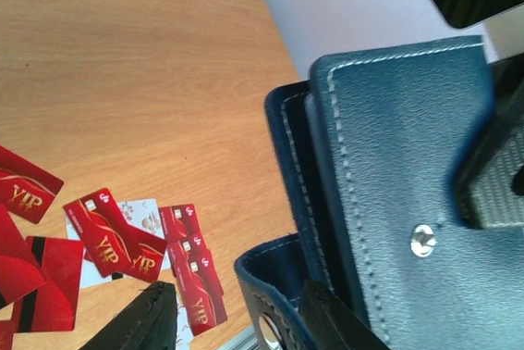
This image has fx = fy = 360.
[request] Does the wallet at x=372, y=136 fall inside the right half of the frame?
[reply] yes
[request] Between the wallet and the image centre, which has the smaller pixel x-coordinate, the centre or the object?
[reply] the centre
